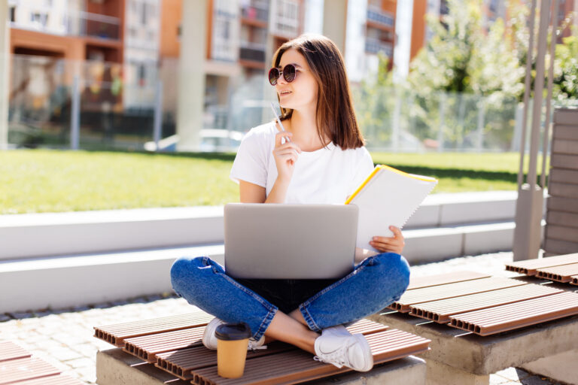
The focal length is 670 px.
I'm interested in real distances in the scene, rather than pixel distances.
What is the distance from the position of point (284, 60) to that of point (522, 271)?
84.6 inches

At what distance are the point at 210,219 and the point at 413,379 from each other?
338cm

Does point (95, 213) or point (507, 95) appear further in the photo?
point (507, 95)

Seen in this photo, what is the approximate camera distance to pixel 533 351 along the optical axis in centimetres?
312

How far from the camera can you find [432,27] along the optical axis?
29.5 metres

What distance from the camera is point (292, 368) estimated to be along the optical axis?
7.79 ft

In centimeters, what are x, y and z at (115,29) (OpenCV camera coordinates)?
(-834, -783, 3216)

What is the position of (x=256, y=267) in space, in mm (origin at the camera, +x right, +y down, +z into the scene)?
(-125, 286, 2557)

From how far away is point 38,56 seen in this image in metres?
29.9

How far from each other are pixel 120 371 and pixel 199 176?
7.01 meters

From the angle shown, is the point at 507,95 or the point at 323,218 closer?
the point at 323,218

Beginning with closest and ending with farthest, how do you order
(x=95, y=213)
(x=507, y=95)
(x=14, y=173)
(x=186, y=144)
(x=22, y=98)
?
(x=95, y=213), (x=14, y=173), (x=22, y=98), (x=186, y=144), (x=507, y=95)

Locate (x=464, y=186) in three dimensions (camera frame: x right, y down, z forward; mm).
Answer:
(2615, -84, 9953)

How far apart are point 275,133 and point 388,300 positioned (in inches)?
36.4

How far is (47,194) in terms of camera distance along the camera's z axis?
22.7ft

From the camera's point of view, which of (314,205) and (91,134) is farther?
(91,134)

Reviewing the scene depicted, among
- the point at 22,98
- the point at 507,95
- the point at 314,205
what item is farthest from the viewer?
the point at 507,95

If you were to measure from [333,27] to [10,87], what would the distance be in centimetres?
704

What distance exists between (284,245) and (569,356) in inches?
80.5

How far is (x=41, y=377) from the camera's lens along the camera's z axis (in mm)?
2084

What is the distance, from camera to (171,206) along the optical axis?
22.2 feet

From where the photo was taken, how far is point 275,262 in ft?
8.35

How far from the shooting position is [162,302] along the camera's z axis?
194 inches
